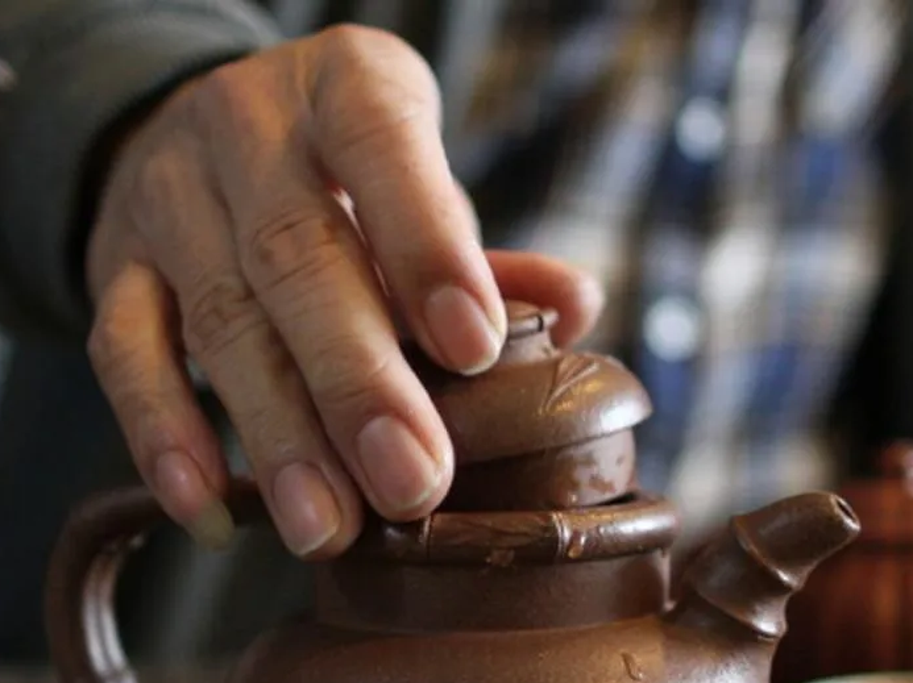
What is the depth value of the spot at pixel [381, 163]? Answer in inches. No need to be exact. 24 inches
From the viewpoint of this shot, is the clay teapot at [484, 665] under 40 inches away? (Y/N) Y
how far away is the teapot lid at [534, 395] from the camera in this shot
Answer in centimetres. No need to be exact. 58 centimetres
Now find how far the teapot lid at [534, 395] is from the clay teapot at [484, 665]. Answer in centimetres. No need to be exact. 6 centimetres
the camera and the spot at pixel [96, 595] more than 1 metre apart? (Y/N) N
